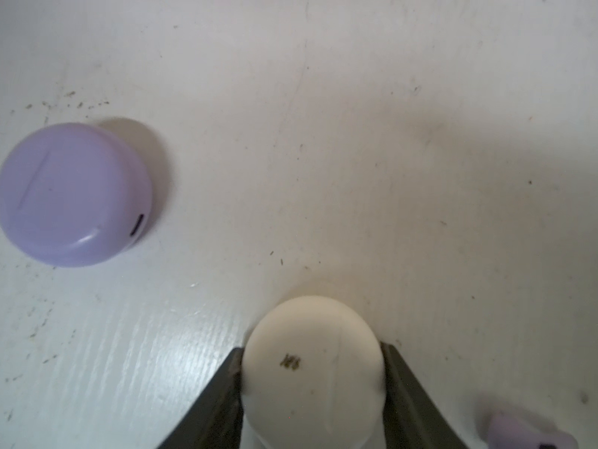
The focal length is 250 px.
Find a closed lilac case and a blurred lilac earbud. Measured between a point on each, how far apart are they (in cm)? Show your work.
Closed lilac case: at (71, 195), depth: about 8.6 cm
Blurred lilac earbud: at (526, 433), depth: about 8.9 cm
Difference in the image plane: about 17.7 cm
Depth difference = 8.9 - 8.6 = 0.3 cm
Straight-line distance = sqrt(difference in the image plane^2 + depth difference^2) = sqrt(17.7^2 + 0.3^2) = 17.7 cm
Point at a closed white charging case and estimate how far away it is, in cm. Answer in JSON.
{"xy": [313, 373], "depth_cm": 7.9}
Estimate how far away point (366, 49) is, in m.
0.11
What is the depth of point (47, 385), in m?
0.10
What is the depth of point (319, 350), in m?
0.08
